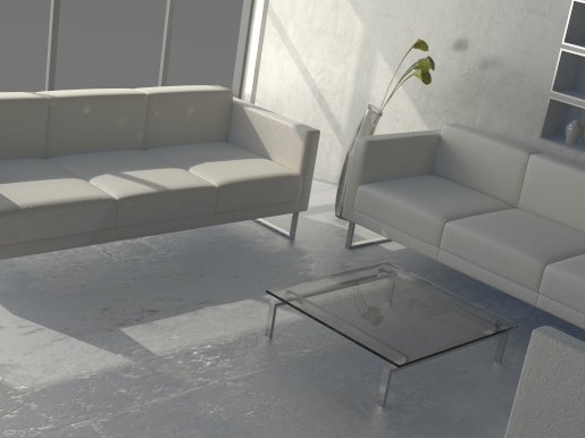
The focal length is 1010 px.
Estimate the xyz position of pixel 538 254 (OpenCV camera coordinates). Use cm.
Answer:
(110, 16, 450)

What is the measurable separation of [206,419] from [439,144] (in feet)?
8.48

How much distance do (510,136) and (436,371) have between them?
1.84 m

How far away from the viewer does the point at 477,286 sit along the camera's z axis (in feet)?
16.6

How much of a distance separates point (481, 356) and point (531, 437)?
1121 mm

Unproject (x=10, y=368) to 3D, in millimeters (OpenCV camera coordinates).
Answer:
(-1005, 533, 3584)

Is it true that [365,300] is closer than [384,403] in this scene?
No

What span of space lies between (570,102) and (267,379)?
2.37 metres

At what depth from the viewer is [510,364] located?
424 cm

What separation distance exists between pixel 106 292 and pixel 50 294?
238 mm

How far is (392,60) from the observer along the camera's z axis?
19.6 ft

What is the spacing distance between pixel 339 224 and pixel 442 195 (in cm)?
75

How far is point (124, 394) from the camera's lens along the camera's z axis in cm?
353

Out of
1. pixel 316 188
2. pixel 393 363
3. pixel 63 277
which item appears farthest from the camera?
pixel 316 188

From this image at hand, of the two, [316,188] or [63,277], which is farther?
[316,188]

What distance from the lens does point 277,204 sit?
512 centimetres

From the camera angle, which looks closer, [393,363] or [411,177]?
[393,363]

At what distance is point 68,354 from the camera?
3.74 meters

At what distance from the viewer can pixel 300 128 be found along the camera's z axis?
5.15 metres

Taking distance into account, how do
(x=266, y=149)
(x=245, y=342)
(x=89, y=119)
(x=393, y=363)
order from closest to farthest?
(x=393, y=363), (x=245, y=342), (x=89, y=119), (x=266, y=149)

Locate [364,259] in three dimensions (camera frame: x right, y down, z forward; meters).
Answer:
(0.37, 0.21, 5.18)

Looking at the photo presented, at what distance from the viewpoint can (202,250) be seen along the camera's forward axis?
195 inches

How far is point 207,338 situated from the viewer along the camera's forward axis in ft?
13.3
